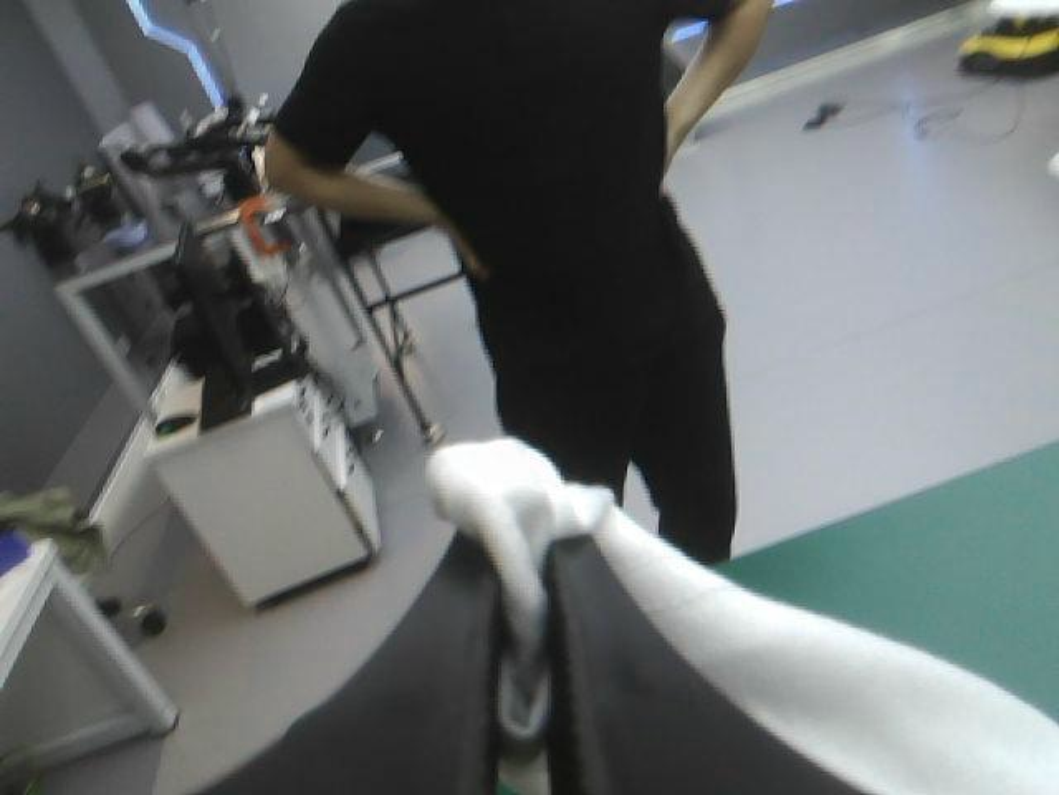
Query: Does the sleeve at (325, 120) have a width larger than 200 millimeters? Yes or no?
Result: no
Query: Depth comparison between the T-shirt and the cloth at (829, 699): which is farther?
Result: T-shirt
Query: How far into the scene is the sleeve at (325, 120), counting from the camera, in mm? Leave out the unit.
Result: 973
